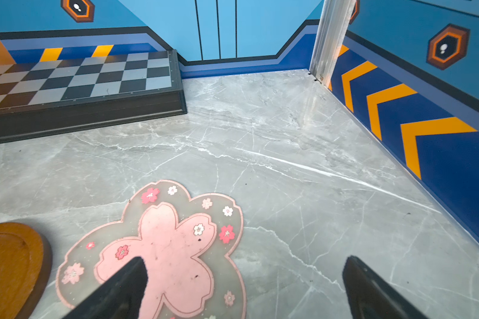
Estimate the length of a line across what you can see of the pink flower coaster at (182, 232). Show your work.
Real size ≈ 13.9 cm
Opposite edges: (65, 258), (230, 258)
Apparent size = 230 − 65 = 165 px
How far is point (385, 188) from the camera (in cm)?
22.8
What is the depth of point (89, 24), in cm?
34.3
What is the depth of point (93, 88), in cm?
28.8
